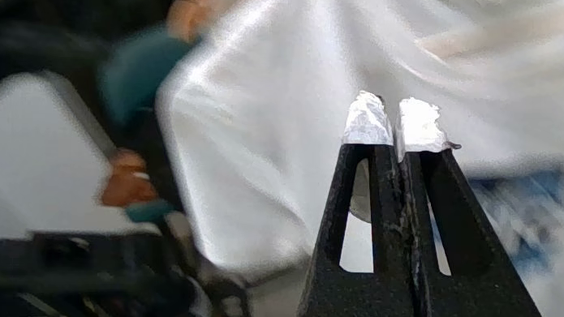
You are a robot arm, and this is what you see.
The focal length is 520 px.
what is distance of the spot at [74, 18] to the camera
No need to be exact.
1.5 m
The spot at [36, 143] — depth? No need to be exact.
1.7 m
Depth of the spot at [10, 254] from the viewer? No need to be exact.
0.5 m
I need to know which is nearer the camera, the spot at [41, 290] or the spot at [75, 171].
The spot at [41, 290]
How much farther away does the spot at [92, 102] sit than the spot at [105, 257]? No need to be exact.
1.1 m
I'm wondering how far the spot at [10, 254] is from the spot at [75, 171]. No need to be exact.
1.3 m
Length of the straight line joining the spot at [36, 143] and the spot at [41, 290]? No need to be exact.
1.3 m
